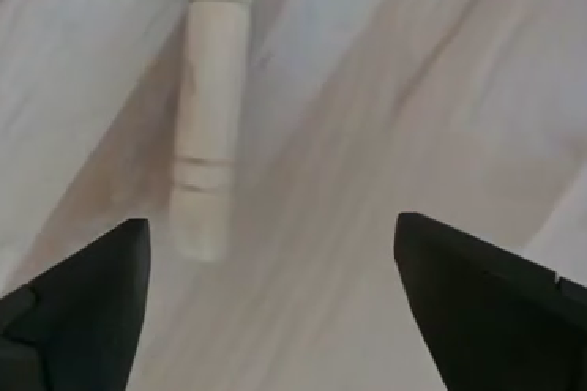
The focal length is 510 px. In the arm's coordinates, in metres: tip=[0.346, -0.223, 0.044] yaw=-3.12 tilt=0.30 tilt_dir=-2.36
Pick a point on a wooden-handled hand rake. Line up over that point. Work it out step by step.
Wooden-handled hand rake: pixel (205, 92)
Going straight down, the gripper lands at: (233, 197)
Error right in the picture ~ -0.006 m
Error up in the picture ~ 0.028 m
Picture right, in the arm's axes = (cos(yaw), sin(yaw)) = (cos(-3.12), sin(-3.12)) = (-1.000, -0.022)
Picture up, in the arm's axes = (-sin(yaw), cos(yaw)) = (0.022, -1.000)
Move = error right * picture right + error up * picture up = -0.006 * (-1.000, -0.022) + 0.028 * (0.022, -1.000) = (0.007, -0.028) m
Goal = tip + move = (0.346, -0.223) + (0.007, -0.028) = (0.353, -0.251) m
Length of the move = sqrt(0.007**2 + (-0.028)**2) = 0.029 m
Already lined up (within 0.02 m)? 0.029 >= 0.02, so no
